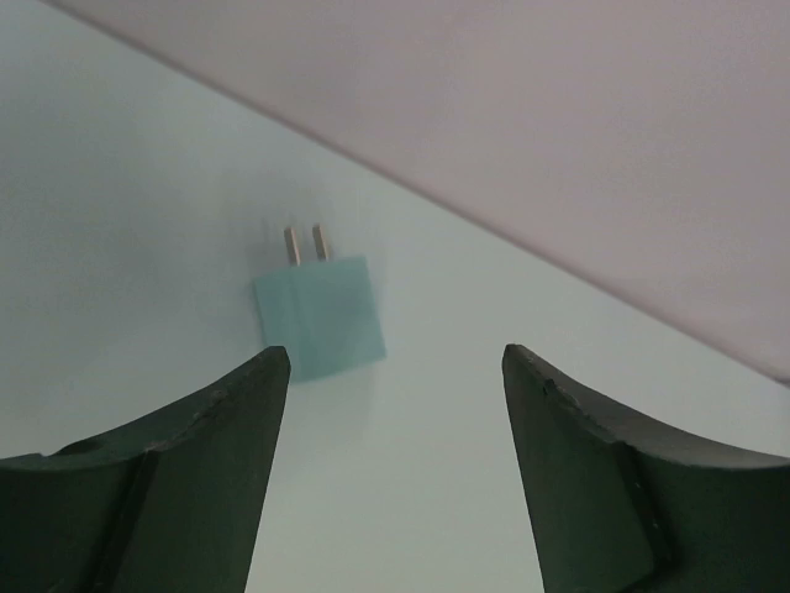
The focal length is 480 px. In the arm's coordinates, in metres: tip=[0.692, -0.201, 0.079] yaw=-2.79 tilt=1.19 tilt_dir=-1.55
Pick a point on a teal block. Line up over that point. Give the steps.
Teal block: at (317, 315)
Where the gripper would land: (334, 364)
Error right in the image ≈ -0.008 m
Error up in the image ≈ 0.017 m
Image right, in the arm's axes = (cos(yaw), sin(yaw)) = (cos(-2.79), sin(-2.79)) = (-0.939, -0.344)
Image up, in the arm's axes = (-sin(yaw), cos(yaw)) = (0.344, -0.939)
Move = error right × image right + error up × image up = -0.008 × (-0.939, -0.344) + 0.017 × (0.344, -0.939) = (0.013, -0.013) m
Target = tip + move = (0.692, -0.201) + (0.013, -0.013) = (0.705, -0.214) m
Length of the move = √(0.013² + (-0.013)²) = 0.018 m
Lined up to begin with (within 0.02 m)? 0.018 < 0.02, so yes
